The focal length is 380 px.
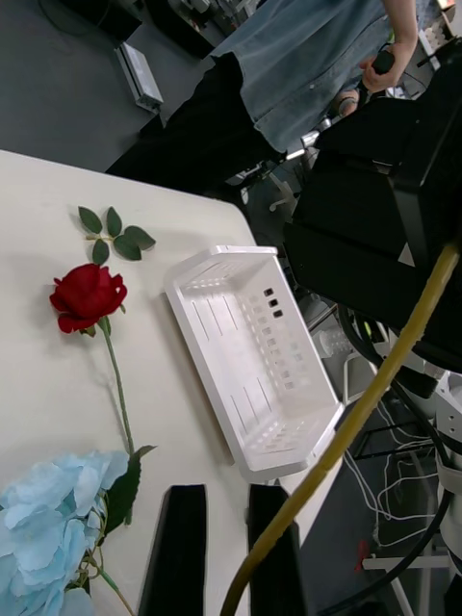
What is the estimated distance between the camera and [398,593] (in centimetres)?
225.8

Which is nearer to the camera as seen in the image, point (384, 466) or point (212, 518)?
point (212, 518)

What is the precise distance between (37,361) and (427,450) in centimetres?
405.9

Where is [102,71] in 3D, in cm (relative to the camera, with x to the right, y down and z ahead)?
(-72.5, -135.9, 214.2)

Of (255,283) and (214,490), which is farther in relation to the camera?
(255,283)

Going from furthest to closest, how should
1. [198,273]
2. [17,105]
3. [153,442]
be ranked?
[17,105] → [198,273] → [153,442]

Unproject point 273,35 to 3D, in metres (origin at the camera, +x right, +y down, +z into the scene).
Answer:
(0.122, -0.742, 1.013)

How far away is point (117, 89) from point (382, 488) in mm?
3444

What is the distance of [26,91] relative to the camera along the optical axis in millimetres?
1617

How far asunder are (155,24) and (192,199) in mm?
2991

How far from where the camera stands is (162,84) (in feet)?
8.77

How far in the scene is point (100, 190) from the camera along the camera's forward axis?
1.995 feet

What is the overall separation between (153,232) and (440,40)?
5690mm

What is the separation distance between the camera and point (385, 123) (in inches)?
4.43

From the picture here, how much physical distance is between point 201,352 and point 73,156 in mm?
1500

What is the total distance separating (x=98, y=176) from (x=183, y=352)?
32.1cm

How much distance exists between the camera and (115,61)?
229.7 centimetres

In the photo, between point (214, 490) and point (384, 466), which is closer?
point (214, 490)

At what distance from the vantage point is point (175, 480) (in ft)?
1.65

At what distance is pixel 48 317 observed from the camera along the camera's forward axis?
1.464 ft

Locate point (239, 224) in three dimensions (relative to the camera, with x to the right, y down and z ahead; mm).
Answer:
(27, -220, 996)

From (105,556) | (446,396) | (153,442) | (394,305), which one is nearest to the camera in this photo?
(394,305)

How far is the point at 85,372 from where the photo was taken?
1.500 feet
